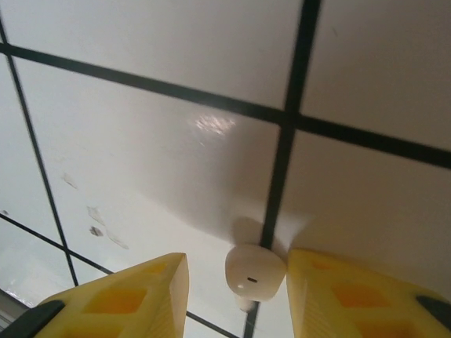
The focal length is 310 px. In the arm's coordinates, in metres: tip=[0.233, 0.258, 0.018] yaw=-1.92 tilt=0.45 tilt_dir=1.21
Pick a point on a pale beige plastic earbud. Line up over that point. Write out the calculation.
Pale beige plastic earbud: at (255, 270)
Where the gripper would land: (236, 267)
Error right in the picture ≈ 0.006 m
Error up in the picture ≈ 0.001 m
Picture right, in the arm's axes = (cos(yaw), sin(yaw)) = (cos(-1.92), sin(-1.92)) = (-0.342, -0.940)
Picture up, in the arm's axes = (-sin(yaw), cos(yaw)) = (0.940, -0.342)
Move = error right × picture right + error up × picture up = 0.006 × (-0.342, -0.940) + 0.001 × (0.940, -0.342) = (-0.001, -0.006) m
Goal = tip + move = (0.233, 0.258) + (-0.001, -0.006) = (0.232, 0.252) m
Distance to move = √((-0.001)² + (-0.006)²) = 0.006 m
Lined up before the move (within 0.02 m)? 0.006 < 0.02, so yes
